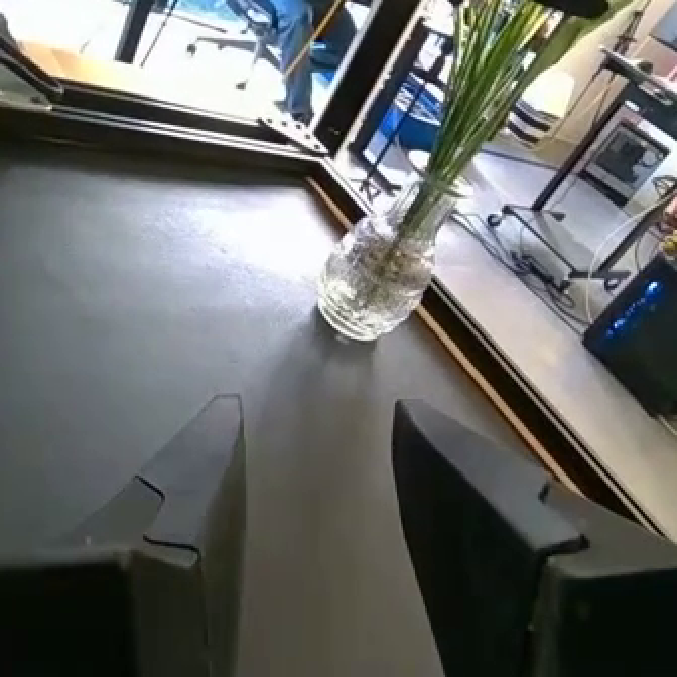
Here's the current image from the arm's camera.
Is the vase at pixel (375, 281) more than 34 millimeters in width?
yes
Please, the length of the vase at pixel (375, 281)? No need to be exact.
It comes to about 12 centimeters.
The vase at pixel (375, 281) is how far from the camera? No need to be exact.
46 centimeters, roughly.
